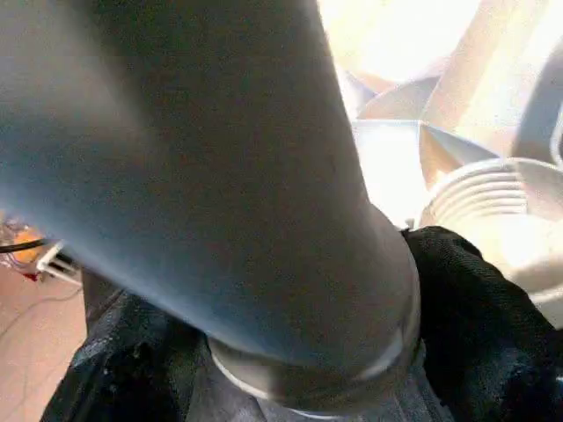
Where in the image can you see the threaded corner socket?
(497,215)

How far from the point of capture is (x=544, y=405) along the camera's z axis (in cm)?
5.4

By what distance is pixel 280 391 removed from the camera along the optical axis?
3.00 inches
